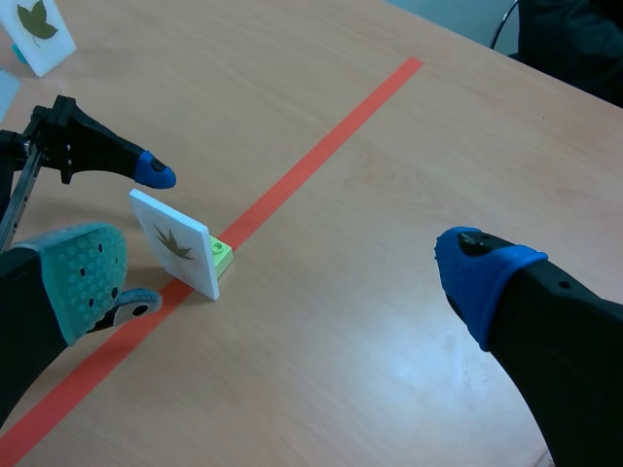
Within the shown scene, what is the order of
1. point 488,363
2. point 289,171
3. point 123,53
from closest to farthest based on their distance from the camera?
point 488,363 < point 289,171 < point 123,53

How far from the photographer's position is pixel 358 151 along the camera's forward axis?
39.5 cm

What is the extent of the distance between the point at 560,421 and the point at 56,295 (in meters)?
0.11

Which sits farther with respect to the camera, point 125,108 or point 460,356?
point 125,108

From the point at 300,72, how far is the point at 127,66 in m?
0.20

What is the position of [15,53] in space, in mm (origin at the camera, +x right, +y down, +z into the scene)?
(-340, -201, 422)

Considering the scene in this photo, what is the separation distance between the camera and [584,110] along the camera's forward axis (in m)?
0.46

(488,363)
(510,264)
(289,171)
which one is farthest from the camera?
(289,171)

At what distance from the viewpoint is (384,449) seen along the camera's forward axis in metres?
0.25

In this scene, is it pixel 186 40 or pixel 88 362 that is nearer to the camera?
pixel 88 362

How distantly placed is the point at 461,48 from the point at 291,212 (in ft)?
1.18

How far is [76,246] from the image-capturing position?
0.291 ft

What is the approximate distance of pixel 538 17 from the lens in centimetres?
60.8

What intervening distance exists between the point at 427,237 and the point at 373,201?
6.0 cm

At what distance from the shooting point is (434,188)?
0.38 metres

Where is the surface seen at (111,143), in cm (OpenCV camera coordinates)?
(-13.9, -6.0, 25.4)

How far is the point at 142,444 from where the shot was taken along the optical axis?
24.3 centimetres

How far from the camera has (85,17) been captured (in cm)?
47.5

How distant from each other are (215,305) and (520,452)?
24.2 centimetres

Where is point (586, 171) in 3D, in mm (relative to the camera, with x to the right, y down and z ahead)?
(291, -65, 407)

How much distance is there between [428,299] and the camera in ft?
1.03

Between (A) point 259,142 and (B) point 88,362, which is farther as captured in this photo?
(A) point 259,142

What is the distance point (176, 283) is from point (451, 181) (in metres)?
0.28
